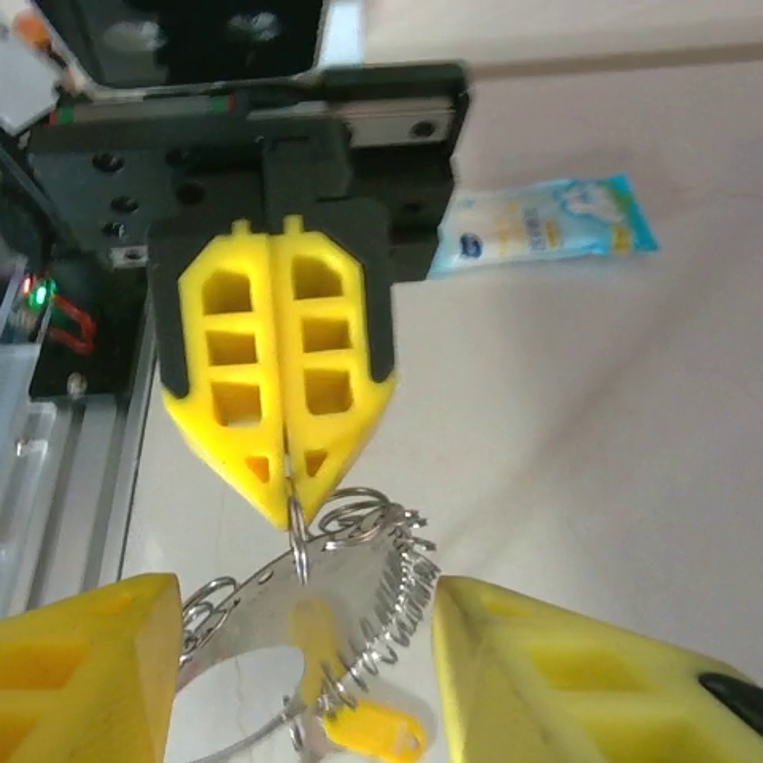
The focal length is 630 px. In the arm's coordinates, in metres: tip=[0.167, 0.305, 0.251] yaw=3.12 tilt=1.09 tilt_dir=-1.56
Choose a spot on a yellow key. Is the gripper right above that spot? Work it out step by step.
Yellow key: at (371, 735)
Going straight down, the gripper lands at: (337, 756)
Gap right in the picture: about 0.016 m
Gap up in the picture: about 0.010 m
Picture right, in the arm's axes = (cos(yaw), sin(yaw)) = (cos(3.12), sin(3.12)) = (-1.000, 0.022)
Picture up, in the arm's axes = (-sin(yaw), cos(yaw)) = (-0.022, -1.000)
Move = gap right * picture right + gap up * picture up = 0.016 * (-1.000, 0.022) + 0.010 * (-0.022, -1.000) = (-0.016, -0.010) m
Goal = tip + move = (0.167, 0.305) + (-0.016, -0.010) = (0.151, 0.295) m
Distance to move = sqrt((-0.016)^2 + (-0.010)^2) = 0.019 m
Lined up (within 0.02 m)? 0.019 < 0.02, so yes
